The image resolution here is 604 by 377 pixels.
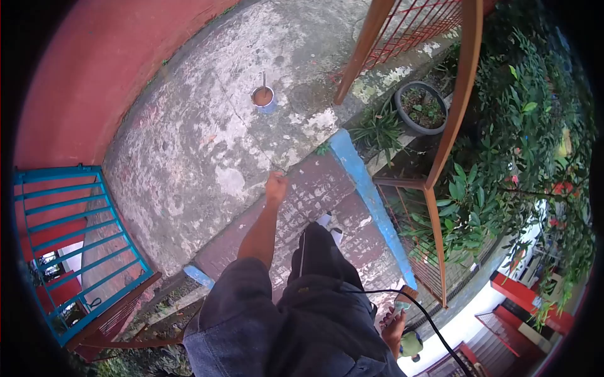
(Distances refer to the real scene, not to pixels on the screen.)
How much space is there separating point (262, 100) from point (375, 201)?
1040mm

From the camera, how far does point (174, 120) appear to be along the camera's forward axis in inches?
34.39

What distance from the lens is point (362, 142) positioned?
1593mm

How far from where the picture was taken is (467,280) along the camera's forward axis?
2.79 metres

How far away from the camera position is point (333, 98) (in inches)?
35.67

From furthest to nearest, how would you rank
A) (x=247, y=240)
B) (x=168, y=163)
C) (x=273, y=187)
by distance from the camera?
(x=168, y=163) > (x=273, y=187) > (x=247, y=240)

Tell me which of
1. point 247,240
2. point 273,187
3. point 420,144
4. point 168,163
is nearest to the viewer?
point 247,240

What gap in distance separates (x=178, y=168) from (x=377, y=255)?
184.9 cm

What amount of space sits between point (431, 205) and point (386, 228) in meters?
0.94

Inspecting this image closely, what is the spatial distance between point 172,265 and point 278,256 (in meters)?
0.82

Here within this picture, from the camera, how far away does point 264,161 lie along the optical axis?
0.93m

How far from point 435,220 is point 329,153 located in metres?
0.70

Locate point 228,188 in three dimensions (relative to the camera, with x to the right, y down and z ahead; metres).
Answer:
(-0.418, 0.009, 0.939)

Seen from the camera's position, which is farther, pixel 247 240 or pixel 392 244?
pixel 392 244

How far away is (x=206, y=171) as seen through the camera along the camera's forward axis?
0.93m

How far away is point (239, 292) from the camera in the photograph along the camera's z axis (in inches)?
7.89

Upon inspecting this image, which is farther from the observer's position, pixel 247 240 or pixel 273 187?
pixel 273 187

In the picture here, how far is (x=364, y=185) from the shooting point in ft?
4.13

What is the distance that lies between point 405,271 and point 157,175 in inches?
102.16

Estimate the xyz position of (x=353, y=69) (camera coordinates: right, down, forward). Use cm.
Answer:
(14.5, -38.7, 54.1)

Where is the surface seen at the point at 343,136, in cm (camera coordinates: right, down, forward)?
(19.7, -29.0, 108.1)

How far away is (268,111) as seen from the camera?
2.921ft
